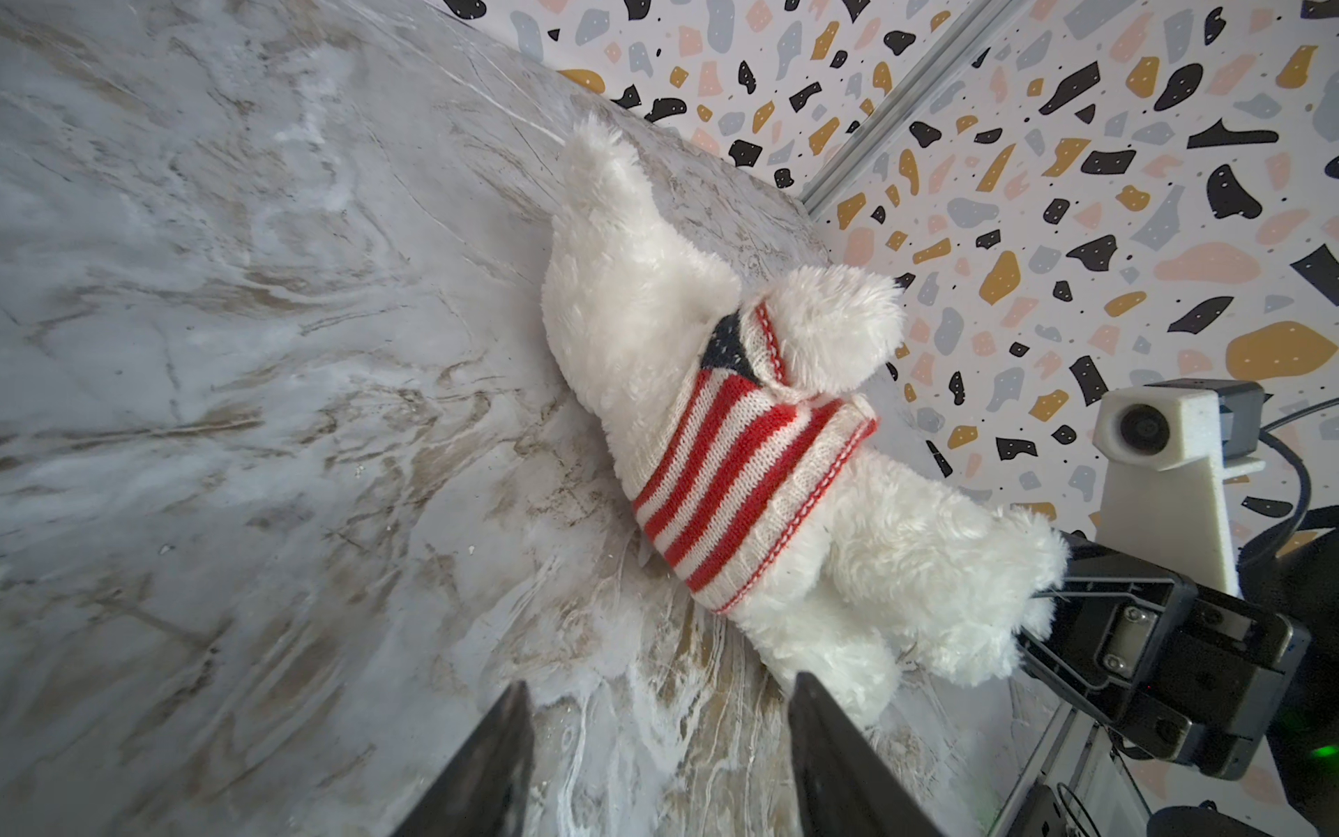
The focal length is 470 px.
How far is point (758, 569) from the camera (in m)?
0.201
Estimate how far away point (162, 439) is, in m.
0.178
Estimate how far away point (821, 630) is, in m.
0.231
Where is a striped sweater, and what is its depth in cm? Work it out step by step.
Pixel: (755, 448)
Endpoints: (675, 409), (809, 511)
Size in the image = √((809 - 675)² + (511 - 409)²) = 168 px
Actual size ≈ 7.1 cm
Distance = focal length · actual size / size in the image = 470 · 7.1 / 168 = 19.9 cm
